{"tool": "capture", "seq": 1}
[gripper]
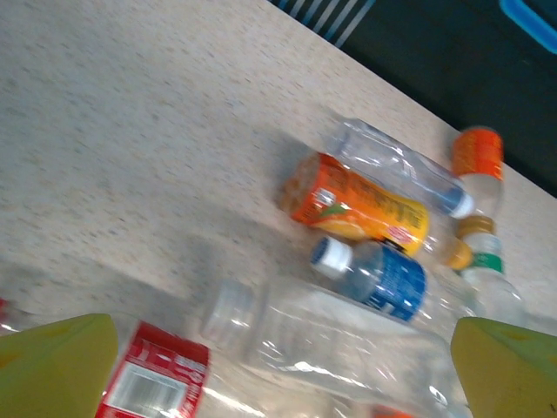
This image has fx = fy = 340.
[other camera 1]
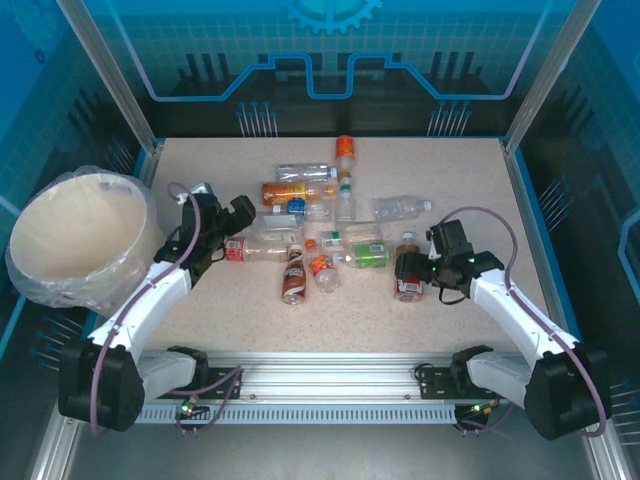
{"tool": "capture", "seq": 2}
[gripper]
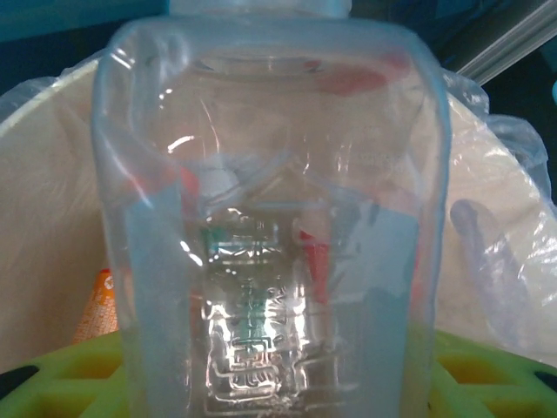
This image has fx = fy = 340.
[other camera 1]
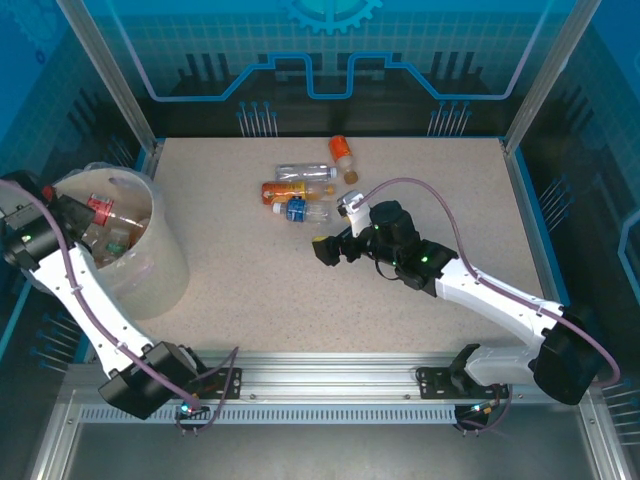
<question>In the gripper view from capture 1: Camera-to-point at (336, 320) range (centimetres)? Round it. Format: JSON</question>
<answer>{"result_cm": 20}</answer>
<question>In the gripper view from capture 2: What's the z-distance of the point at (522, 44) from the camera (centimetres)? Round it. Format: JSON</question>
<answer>{"result_cm": 47}</answer>
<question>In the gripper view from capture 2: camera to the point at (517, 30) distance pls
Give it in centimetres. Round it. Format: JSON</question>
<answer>{"result_cm": 45}</answer>
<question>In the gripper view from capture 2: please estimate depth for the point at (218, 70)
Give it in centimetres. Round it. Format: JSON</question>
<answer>{"result_cm": 11}</answer>
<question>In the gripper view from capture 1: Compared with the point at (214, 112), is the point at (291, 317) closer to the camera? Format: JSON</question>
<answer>{"result": true}</answer>
